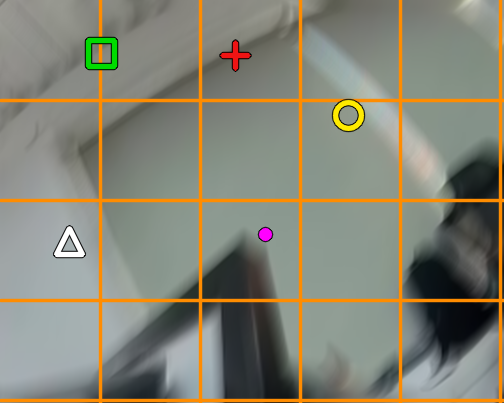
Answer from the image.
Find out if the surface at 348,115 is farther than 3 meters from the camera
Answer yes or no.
No.
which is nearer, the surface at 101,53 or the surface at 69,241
The surface at 69,241.
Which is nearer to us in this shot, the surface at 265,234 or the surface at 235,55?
The surface at 265,234.
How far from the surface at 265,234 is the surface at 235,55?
1.28 meters.
